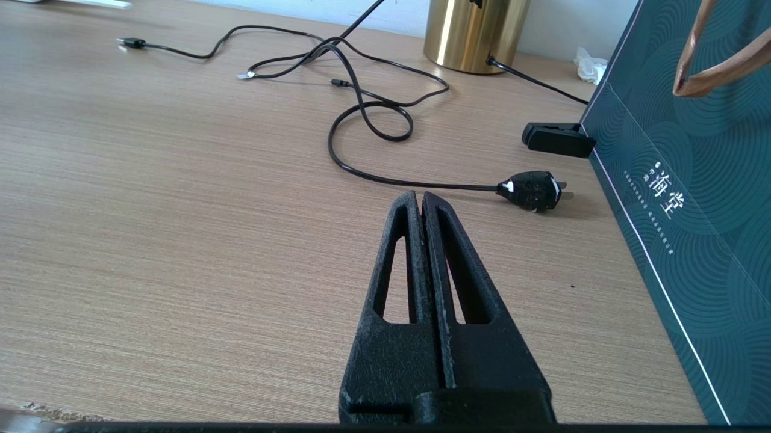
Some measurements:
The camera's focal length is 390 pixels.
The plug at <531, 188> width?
A grasp on the plug at <531, 188> requires a jaw opening of about 0.032 meters.
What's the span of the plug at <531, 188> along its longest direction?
The longest visible dimension of the plug at <531, 188> is 0.050 meters.
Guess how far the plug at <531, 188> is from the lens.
From the viewpoint of this photo, the plug at <531, 188> is 0.308 meters away.
